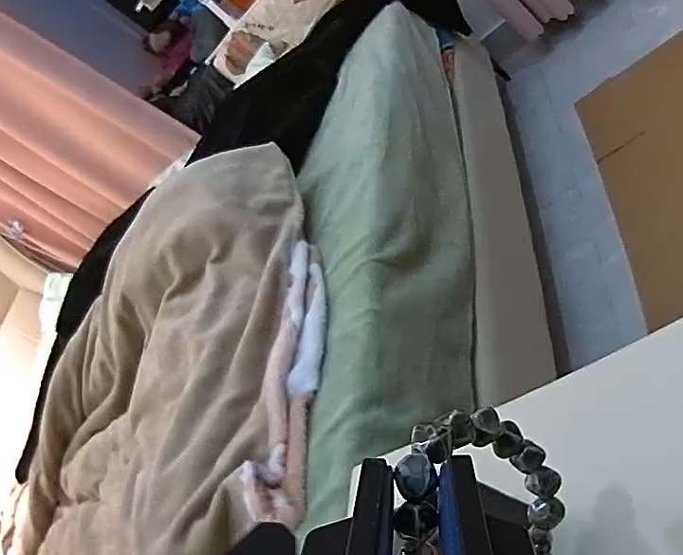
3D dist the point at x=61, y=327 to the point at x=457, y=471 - 96.3 centimetres
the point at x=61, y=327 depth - 92.5 centimetres
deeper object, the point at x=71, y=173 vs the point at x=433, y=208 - the point at x=71, y=173
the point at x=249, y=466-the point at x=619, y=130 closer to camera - the point at x=249, y=466
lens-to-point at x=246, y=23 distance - 164.6 centimetres
